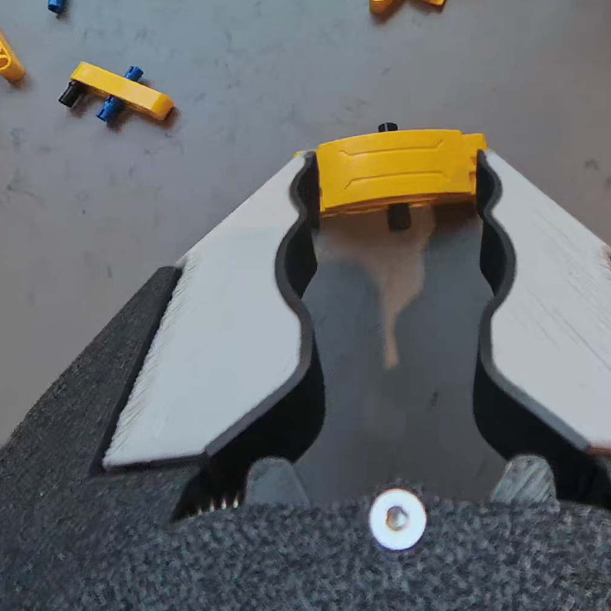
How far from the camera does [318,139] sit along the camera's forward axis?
180 mm

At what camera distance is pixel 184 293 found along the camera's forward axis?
0.093 metres

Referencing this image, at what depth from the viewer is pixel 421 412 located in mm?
163

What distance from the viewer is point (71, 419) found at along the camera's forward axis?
0.077 meters

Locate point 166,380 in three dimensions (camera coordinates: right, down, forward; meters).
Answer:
(-0.019, 0.009, 0.079)

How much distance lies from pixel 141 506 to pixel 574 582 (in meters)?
0.048

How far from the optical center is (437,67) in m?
0.175

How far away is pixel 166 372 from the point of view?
8.1 centimetres

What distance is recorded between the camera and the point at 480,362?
0.076m

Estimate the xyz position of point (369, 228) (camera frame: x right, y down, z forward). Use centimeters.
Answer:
(2.4, -2.9, 17.3)

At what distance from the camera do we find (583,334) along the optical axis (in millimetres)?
74

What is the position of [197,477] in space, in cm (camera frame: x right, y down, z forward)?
(-1.2, 1.9, 6.9)

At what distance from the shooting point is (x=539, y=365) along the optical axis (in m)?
0.071
